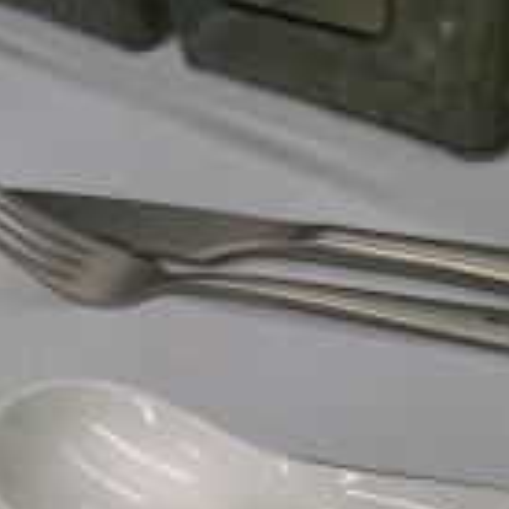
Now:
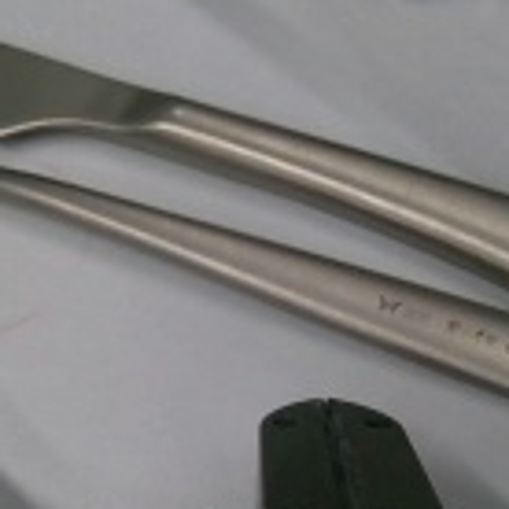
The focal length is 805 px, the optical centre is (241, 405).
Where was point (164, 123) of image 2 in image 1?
[320, 240]
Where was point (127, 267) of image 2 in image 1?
[307, 324]
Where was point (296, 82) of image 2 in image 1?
[401, 215]
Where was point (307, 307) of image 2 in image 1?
[437, 330]
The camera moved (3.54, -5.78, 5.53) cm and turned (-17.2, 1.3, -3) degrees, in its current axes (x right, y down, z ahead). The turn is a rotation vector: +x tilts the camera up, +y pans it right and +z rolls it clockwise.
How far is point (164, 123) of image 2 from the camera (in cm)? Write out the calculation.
Same point in image 1: (320, 240)
Lens distortion: small
Corrected for the turn = (320, 240) rotated by (17.2, -1.3, 3) degrees = (326, -32)
Parallax in x = 326 - 164 = 162 px
Pixels from centre = 326 - 241 = 85 px
Depth = (focal length * move right - pixels from centre * move ahead) / parallax = (805 * 3.54 - 85 * 5.53) / 162 = (2849.7 - 470.05) / 162 = 2379.65 / 162 = 14.7 cm
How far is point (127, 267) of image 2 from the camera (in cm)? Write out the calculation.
Same point in image 1: (307, 324)
Lens distortion: small
Corrected for the turn = (307, 324) rotated by (17.2, -1.3, 3) degrees = (304, 68)
Parallax in y = 68 - 267 = -199 px
Pixels from centre = 68 - 405 = -337 px
Depth = (focal length * move down - pixels from centre * move ahead) / parallax = (805 * (-5.78) - (-337) * 5.53) / (-199) = (-4652.9 - (-1863.61)) / (-199) = -2789.29 / (-199) = 14.0 cm
